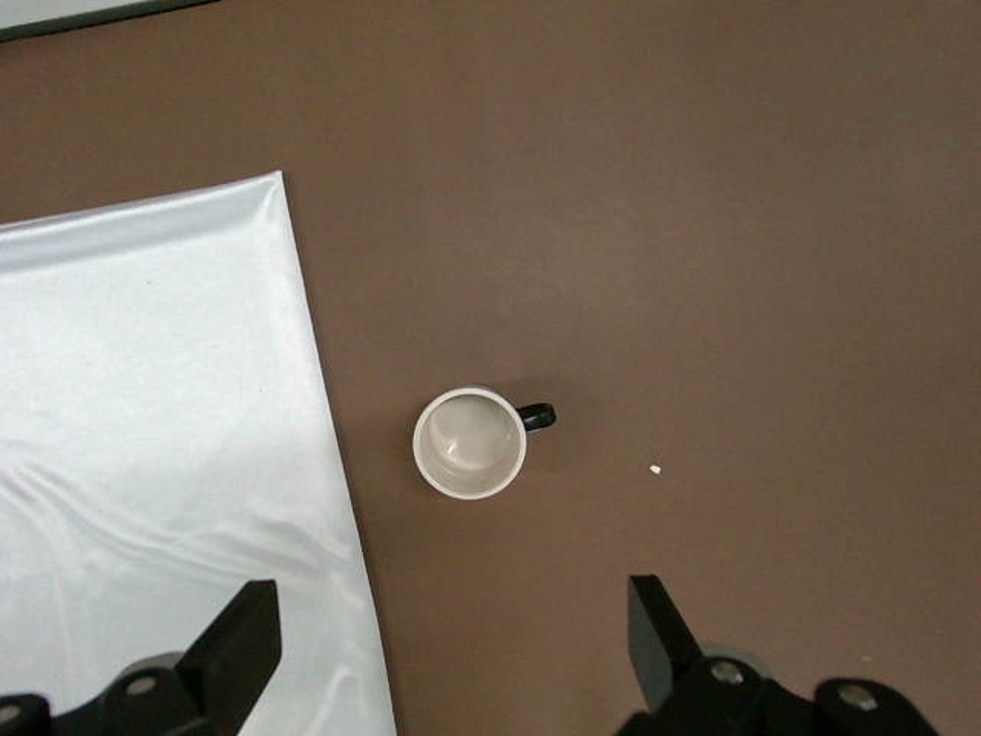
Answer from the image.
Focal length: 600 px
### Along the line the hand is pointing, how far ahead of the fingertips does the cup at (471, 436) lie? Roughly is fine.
roughly 42 centimetres

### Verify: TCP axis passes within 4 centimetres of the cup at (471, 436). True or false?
false

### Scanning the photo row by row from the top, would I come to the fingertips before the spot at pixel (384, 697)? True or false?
true

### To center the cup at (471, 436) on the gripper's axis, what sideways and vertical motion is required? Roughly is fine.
left: 1 centimetre, down: 5 centimetres

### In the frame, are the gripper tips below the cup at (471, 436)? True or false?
true

